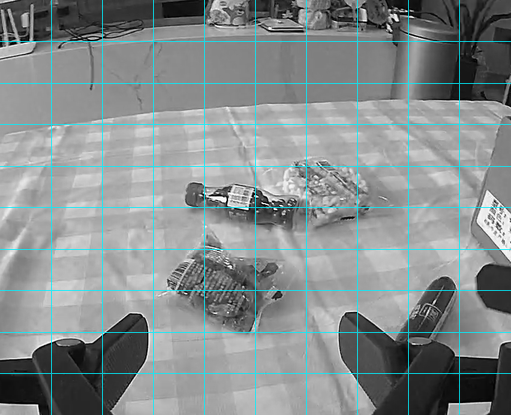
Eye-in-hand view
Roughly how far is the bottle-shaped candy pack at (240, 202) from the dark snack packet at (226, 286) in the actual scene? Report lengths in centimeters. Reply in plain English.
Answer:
The distance is about 9.6 centimetres.
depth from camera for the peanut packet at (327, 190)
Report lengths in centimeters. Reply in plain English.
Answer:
Approximately 38.5 centimetres.
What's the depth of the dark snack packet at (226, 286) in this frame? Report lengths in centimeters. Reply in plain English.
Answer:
I'd say 28.5 centimetres.
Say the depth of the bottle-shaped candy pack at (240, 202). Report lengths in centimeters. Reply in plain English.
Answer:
I'd estimate 36.4 centimetres.
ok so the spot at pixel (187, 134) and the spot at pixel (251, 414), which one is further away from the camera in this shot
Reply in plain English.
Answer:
The spot at pixel (187, 134) lies farther out.
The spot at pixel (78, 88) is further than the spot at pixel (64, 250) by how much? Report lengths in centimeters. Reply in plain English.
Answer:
Around 109.8 centimetres deeper.
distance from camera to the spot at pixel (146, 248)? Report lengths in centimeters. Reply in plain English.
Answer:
Around 34.7 centimetres.
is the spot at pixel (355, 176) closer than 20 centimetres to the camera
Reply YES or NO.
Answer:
NO
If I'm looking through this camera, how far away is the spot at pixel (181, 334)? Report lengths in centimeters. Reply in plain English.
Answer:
The depth is 27.5 centimetres.
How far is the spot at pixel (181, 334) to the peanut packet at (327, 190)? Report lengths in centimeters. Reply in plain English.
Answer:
Close to 18.2 centimetres.
